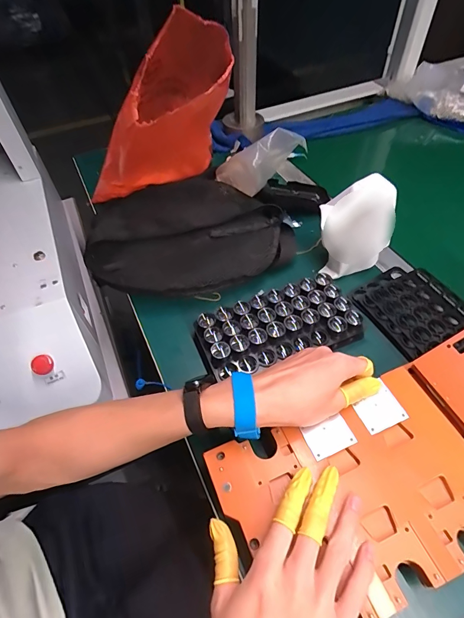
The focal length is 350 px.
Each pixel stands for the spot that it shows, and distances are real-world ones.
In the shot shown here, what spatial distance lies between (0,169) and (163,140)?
1.601ft

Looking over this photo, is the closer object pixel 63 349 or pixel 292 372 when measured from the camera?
pixel 292 372

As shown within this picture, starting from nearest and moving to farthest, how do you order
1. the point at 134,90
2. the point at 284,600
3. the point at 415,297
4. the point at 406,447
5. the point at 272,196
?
1. the point at 284,600
2. the point at 406,447
3. the point at 134,90
4. the point at 415,297
5. the point at 272,196

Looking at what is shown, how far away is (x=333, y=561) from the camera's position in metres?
0.261

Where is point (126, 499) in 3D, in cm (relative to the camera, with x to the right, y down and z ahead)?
(-15.4, 27.8, 50.9)

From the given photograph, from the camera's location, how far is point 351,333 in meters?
0.428

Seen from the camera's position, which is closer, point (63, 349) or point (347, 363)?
point (347, 363)

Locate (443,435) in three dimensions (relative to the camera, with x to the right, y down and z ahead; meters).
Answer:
(0.201, 0.121, 0.330)

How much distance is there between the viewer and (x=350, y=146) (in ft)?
3.137

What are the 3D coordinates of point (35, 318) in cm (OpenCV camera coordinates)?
(-28.2, 1.4, 50.5)

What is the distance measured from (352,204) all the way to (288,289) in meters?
0.137

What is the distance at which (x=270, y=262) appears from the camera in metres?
0.507

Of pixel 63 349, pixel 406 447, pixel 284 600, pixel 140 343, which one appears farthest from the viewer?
pixel 140 343

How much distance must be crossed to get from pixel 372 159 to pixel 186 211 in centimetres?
76.2

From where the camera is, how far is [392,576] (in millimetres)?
267

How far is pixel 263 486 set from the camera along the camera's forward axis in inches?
12.30

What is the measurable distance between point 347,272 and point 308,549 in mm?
353

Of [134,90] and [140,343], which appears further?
[140,343]

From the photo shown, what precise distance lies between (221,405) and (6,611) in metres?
0.319

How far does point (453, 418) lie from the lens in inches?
13.19

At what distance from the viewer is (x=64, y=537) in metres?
0.447

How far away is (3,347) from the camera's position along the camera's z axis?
50.1cm

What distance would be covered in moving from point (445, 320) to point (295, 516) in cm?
30.7
